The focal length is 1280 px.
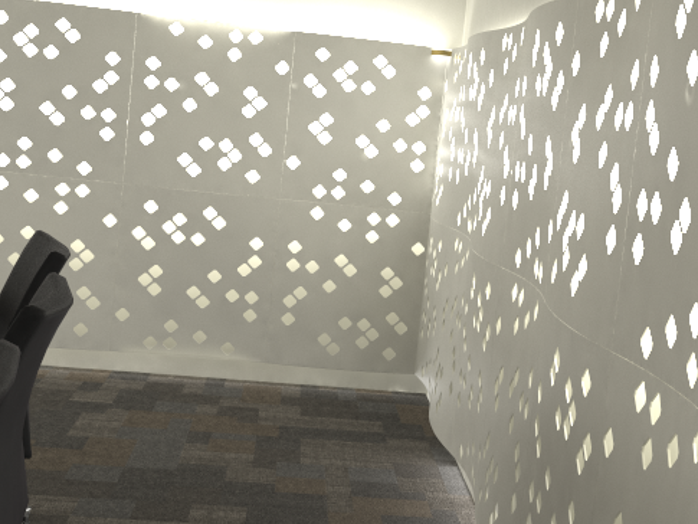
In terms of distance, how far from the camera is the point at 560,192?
104 inches

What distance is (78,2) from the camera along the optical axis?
200 inches

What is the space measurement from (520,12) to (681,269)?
2120mm

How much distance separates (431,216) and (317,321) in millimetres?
629

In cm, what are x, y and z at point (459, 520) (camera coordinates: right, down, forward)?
(32, 73, 363)

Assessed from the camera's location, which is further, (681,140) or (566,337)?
(566,337)

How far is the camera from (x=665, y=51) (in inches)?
75.6

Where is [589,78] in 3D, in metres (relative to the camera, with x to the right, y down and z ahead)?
(0.48, -0.37, 2.50)

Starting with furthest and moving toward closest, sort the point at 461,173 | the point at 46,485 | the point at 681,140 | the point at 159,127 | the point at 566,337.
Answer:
the point at 159,127 → the point at 461,173 → the point at 46,485 → the point at 566,337 → the point at 681,140

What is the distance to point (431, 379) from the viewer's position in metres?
4.69

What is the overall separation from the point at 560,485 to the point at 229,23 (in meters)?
3.03

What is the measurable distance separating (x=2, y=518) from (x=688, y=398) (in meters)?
1.13

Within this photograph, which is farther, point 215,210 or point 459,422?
point 215,210

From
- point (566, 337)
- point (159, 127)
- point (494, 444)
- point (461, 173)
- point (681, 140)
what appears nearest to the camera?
point (681, 140)

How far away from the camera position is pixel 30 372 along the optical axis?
2.19 metres

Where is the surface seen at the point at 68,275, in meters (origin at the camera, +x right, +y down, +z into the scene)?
(-1.06, 0.05, 5.04)

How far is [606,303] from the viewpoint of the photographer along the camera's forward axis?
216 centimetres

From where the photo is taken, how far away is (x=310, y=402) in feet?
16.3

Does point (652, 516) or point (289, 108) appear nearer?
point (652, 516)

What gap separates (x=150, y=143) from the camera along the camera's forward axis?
500 centimetres

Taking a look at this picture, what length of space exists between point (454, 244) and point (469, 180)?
1.09 ft

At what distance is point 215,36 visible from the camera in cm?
498

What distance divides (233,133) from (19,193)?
84cm
